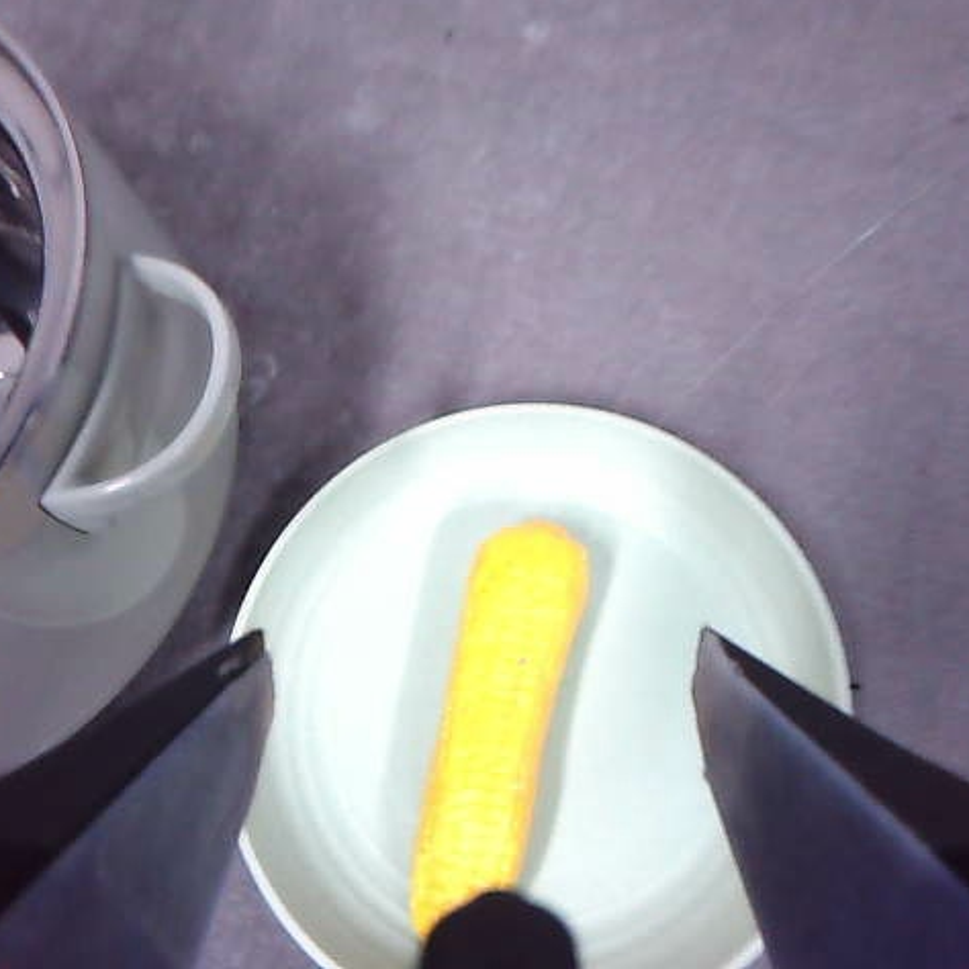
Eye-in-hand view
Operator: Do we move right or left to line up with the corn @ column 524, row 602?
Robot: right
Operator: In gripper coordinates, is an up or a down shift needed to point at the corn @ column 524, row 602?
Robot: down
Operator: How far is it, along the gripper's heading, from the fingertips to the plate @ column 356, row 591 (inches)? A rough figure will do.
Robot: 7
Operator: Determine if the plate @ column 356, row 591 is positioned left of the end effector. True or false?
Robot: True.
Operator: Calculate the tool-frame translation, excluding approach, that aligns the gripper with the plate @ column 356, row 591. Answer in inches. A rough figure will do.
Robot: 2 to the left, 3 down
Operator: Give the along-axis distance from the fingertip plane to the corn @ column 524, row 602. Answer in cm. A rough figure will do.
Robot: 14
